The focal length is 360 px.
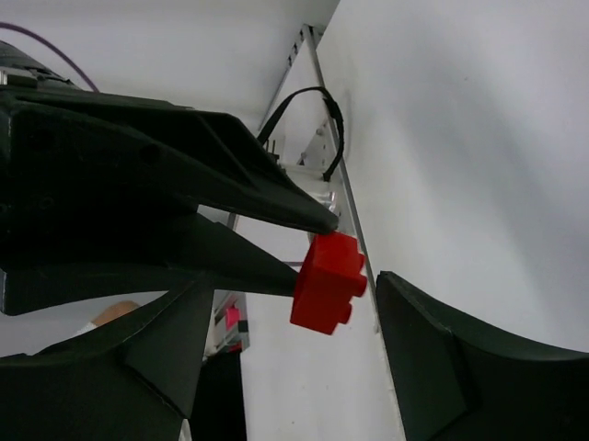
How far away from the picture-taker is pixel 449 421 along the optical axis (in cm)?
7.9

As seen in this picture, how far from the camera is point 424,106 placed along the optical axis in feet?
1.240

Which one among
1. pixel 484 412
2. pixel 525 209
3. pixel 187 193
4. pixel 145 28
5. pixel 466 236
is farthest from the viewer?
pixel 145 28

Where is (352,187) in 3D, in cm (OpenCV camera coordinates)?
(7.0, -5.2, 50.2)

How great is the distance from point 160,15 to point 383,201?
20.82 inches

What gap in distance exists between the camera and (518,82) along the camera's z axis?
28.3 centimetres

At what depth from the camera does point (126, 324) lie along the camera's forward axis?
0.089m

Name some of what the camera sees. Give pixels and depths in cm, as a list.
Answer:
- red lego [329, 280]: 14.0 cm

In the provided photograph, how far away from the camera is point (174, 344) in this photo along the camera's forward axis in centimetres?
10.1

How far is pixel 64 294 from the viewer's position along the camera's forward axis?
0.458 feet

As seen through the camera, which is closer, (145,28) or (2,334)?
(145,28)

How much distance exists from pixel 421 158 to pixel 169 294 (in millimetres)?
328

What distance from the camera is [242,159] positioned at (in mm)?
178

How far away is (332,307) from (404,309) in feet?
0.136

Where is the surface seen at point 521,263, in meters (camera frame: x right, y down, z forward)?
(0.168, 0.029, 0.274)

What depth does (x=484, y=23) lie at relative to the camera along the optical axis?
0.315 metres

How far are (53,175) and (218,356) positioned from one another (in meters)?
1.029

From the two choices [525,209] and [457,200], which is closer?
[525,209]
